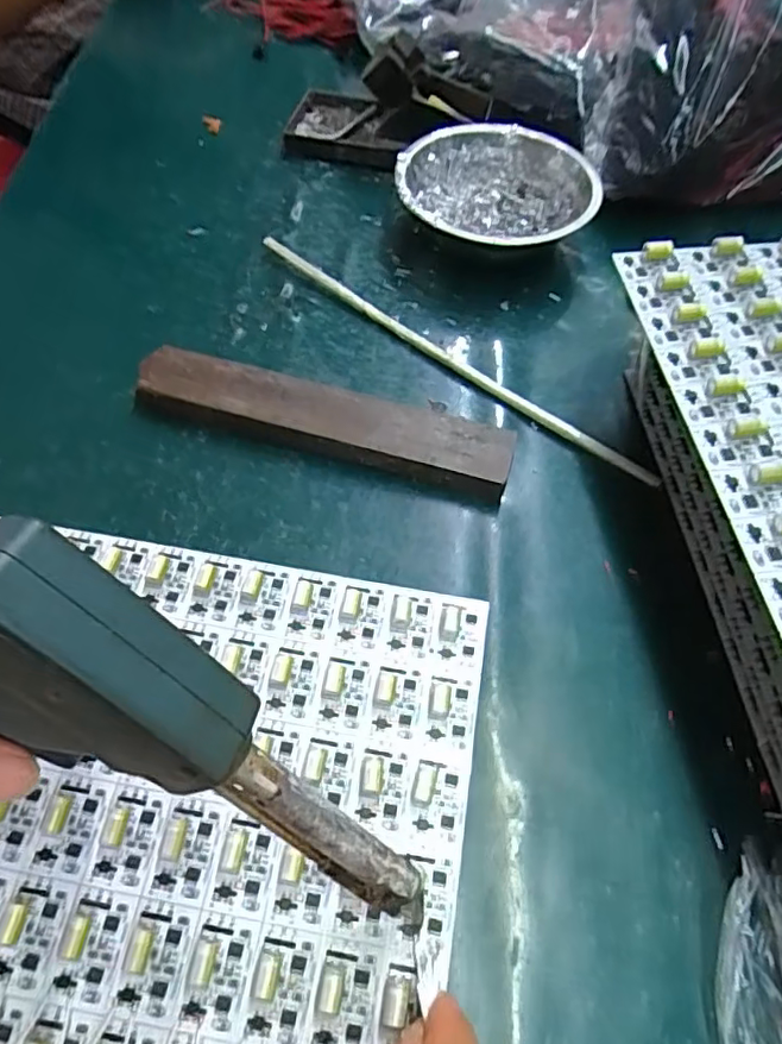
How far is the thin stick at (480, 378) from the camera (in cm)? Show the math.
Edge pixels: (263, 243), (655, 488)
Real size ≈ 27.3 cm
Apparent size = √((655 − 263)² + (488 − 243)²) = 462 px
Focal length ≈ 660 px
Depth = focal length × real size ÷ apparent size = 660 × 27.3 ÷ 462 = 39.0 cm
